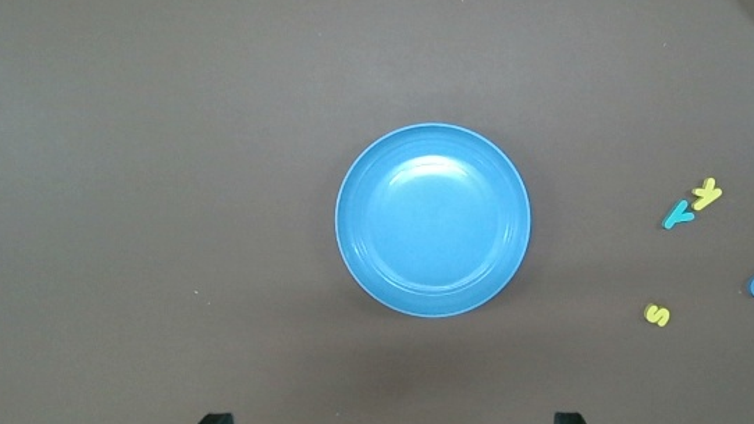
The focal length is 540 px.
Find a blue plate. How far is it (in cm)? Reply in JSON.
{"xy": [433, 209], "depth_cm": 56.4}
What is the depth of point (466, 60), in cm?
55.5
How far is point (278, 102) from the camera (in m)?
0.56
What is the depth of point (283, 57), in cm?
55.6
